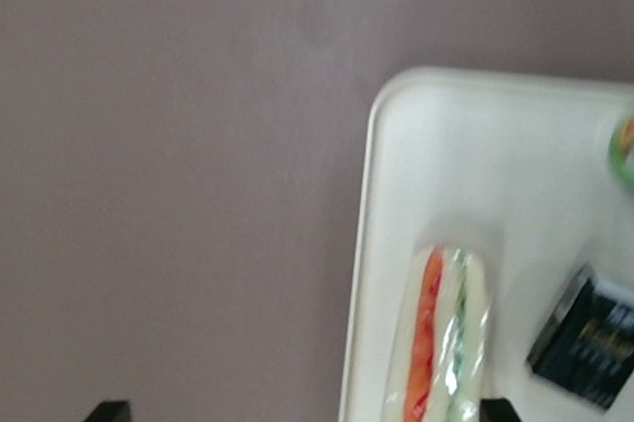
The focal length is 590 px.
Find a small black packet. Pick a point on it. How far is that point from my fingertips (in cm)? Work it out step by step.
Where the fingertips would meet: pixel (311, 405), depth ≈ 15.5 cm
Small black packet: pixel (602, 327), depth ≈ 34.4 cm
Forward = object depth − fingertip depth = 34.4 − 15.5 = 18.9 cm
Right of the fingertips ≈ 15.9 cm
Down from the fingertips ≈ 2.0 cm
Distance = √(forward² + right² + down²) = √(18.9² + 15.9² + 2.0²) = 24.8 cm
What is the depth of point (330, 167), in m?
0.375
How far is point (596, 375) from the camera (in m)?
0.349
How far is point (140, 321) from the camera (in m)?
0.404
